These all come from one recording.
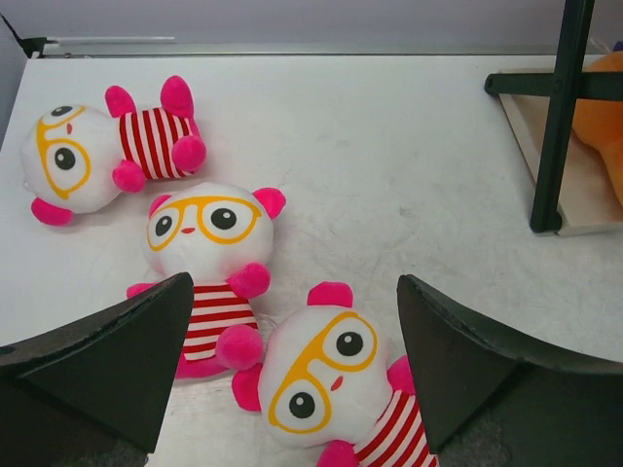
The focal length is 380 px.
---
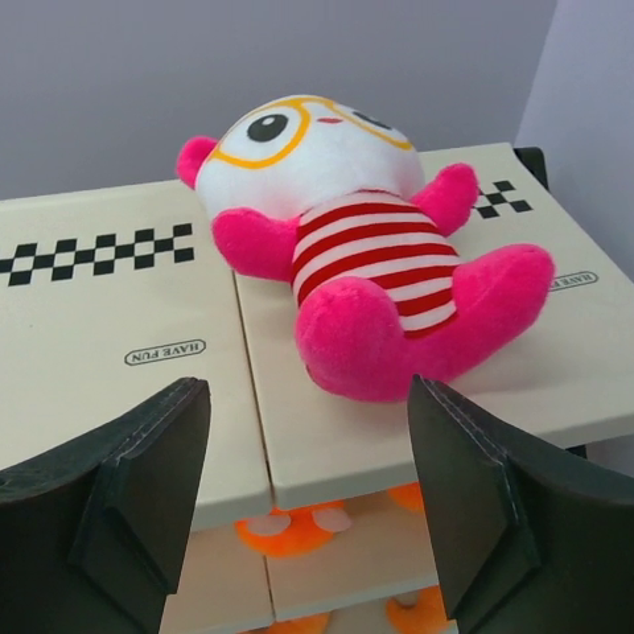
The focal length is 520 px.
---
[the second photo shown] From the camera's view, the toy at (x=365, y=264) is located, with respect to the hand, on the right.
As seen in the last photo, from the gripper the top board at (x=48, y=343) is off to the left.
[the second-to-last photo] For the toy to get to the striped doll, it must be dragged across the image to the right.
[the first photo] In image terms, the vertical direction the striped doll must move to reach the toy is up.
